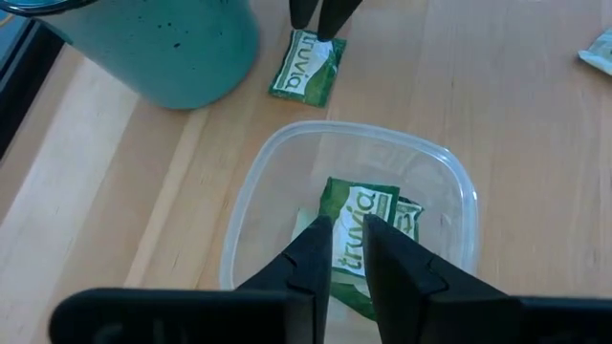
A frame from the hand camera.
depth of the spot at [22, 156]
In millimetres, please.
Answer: About 227 millimetres from the camera.
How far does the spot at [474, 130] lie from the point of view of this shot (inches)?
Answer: It's about 6.5 inches away.
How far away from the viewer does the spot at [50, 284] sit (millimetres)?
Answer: 188 millimetres, roughly.
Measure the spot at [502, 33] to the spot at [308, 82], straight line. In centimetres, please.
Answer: Looks like 11.8 centimetres.
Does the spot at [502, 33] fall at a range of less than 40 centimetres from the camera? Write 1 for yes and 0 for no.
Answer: 1
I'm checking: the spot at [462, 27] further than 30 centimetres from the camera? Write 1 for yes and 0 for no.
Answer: 0
